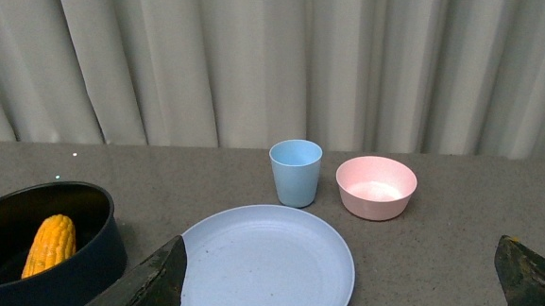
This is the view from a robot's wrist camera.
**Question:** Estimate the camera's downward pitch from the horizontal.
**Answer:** Approximately 29 deg

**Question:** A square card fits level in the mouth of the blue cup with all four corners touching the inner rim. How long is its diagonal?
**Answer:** Approximately 6.7 centimeters

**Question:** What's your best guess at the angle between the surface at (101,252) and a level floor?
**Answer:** Approximately 84 deg

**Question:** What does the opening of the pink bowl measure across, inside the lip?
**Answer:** Approximately 11.0 centimeters

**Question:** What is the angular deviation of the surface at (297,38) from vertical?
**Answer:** Approximately 1 deg

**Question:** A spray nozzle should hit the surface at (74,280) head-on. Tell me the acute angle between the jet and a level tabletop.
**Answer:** Approximately 5 deg

